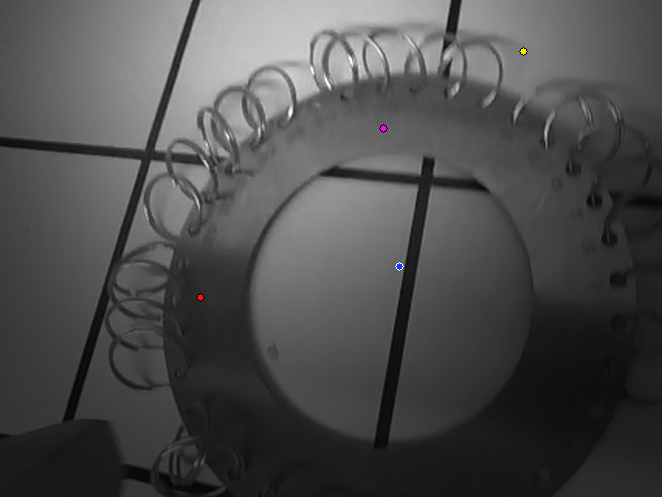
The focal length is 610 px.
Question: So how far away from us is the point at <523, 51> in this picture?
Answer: 18.9 centimetres

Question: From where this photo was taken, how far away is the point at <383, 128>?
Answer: 19.3 centimetres

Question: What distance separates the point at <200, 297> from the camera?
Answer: 19.7 centimetres

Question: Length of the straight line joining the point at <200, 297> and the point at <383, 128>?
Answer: 7.8 centimetres

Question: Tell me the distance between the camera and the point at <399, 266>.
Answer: 18.2 centimetres

